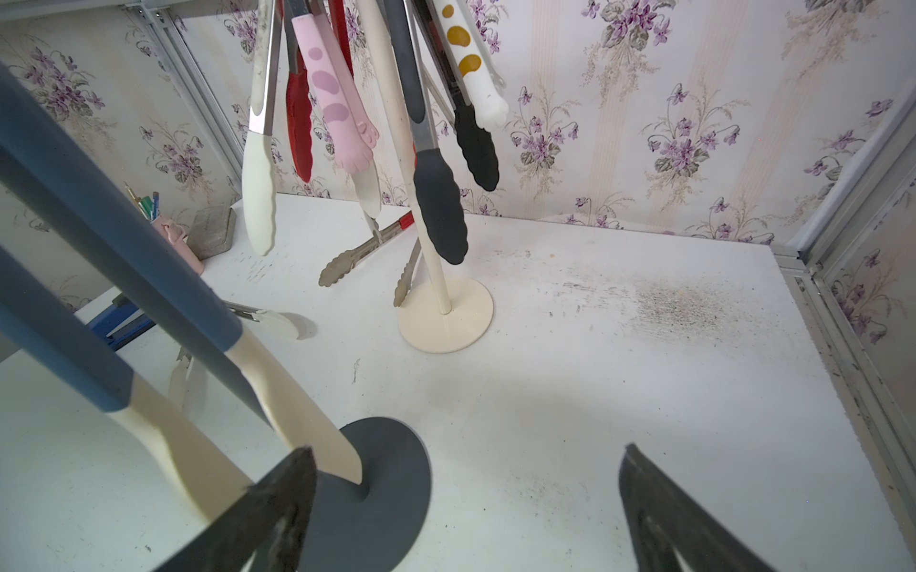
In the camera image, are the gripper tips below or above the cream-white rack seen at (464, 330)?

The gripper tips appear below the cream-white rack seen at (464, 330) in the camera image.

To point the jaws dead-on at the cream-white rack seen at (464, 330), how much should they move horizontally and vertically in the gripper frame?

Shift 0.1 centimeters to the right and 16.0 centimeters down.

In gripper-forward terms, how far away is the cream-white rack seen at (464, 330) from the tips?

30.4 centimeters more.

